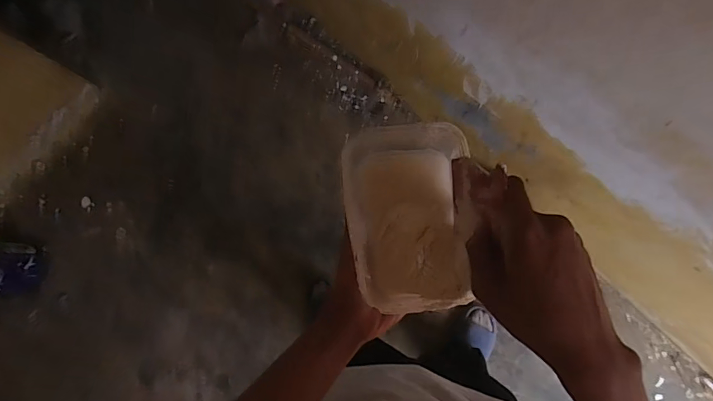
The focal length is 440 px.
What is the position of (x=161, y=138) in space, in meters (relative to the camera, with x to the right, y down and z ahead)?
(-0.663, -0.210, 1.489)

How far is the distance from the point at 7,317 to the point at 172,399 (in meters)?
0.576

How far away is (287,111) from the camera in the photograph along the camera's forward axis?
150.5cm

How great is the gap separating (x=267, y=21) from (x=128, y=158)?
2.193 ft

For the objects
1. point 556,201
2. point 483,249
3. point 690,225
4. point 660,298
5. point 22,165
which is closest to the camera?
point 483,249

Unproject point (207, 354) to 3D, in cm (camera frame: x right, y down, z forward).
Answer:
(-47.1, 48.5, 137.9)

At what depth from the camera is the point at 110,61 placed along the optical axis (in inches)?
59.90

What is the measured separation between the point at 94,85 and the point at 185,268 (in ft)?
2.238

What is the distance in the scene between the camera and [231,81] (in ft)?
5.011

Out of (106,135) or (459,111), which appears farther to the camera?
(106,135)

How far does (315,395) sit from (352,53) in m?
1.268

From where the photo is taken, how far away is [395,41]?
1.162m

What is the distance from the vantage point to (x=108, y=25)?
1.534 meters

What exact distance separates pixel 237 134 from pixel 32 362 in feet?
3.159

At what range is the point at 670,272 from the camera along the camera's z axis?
1162 millimetres

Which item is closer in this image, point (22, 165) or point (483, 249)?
point (483, 249)

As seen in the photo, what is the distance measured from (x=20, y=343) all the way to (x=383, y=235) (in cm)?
149.6

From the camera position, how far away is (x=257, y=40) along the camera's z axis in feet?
5.010

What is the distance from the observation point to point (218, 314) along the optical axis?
55.40 inches

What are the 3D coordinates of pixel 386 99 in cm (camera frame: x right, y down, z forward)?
(9.9, -33.3, 144.6)

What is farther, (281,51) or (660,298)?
(281,51)

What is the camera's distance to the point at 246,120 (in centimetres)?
151.6

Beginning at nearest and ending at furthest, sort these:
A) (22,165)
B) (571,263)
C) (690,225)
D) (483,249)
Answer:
(571,263)
(483,249)
(690,225)
(22,165)
